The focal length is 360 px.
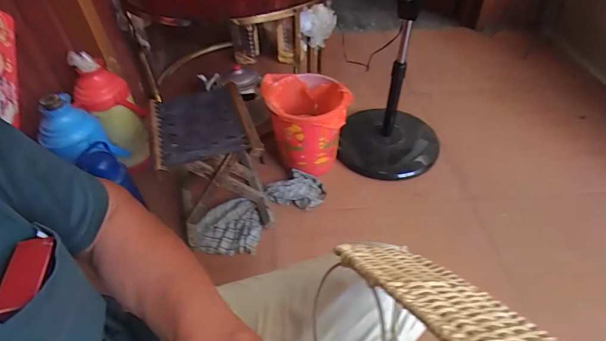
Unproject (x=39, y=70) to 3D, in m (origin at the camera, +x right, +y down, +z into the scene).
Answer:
(-0.738, -0.279, 1.009)

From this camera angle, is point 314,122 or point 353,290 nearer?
point 353,290

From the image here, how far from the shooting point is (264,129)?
129.0 centimetres

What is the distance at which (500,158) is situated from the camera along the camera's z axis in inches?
57.88

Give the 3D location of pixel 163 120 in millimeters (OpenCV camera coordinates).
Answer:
(-354, -126, 912)

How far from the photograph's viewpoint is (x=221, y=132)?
34.72 inches

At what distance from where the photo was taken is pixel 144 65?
133.2cm

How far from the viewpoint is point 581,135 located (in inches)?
55.34

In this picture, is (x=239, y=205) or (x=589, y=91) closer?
(x=239, y=205)

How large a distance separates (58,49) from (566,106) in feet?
5.987

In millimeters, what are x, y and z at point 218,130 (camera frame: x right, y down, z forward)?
(-208, -98, 889)

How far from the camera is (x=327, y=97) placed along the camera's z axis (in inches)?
43.33

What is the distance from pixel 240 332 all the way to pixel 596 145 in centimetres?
158.1

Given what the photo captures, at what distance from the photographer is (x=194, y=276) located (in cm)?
36.5

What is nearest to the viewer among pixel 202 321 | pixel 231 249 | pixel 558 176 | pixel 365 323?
pixel 202 321

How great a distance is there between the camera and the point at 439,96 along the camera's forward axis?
1.600 m

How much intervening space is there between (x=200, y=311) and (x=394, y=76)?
96.8cm

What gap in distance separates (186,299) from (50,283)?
5.30 inches

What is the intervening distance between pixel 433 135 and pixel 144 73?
3.556ft

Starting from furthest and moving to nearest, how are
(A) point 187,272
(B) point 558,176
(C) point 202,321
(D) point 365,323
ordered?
(B) point 558,176 → (D) point 365,323 → (A) point 187,272 → (C) point 202,321

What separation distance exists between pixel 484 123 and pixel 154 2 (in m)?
1.347

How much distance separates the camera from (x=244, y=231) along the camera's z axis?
103.6 centimetres

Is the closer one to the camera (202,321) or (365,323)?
(202,321)
